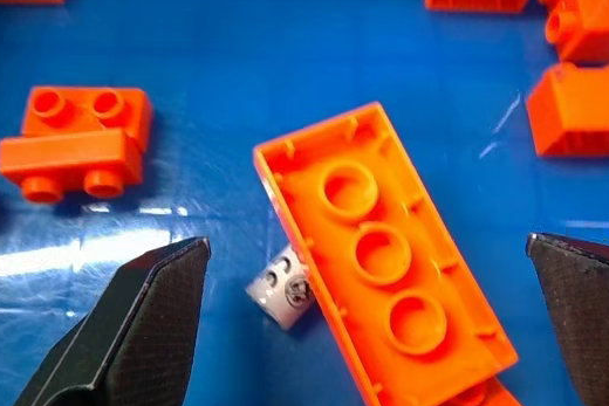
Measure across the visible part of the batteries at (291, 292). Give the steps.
True size ≈ 1.5 cm
Edge pixels: (265, 266), (308, 309)
Size in the image = √((308 - 265)² + (309 - 266)²) = 61 px
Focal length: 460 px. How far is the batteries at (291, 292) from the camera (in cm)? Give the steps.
Depth = focal length · true size / size in the image = 460 · 1.5 / 61 = 11.3 cm
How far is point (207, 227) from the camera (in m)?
0.132
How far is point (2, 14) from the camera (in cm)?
15.6
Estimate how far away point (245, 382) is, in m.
0.117
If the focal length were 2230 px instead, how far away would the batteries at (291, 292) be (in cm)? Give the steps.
Depth = focal length · true size / size in the image = 2230 · 1.5 / 61 = 54.8 cm
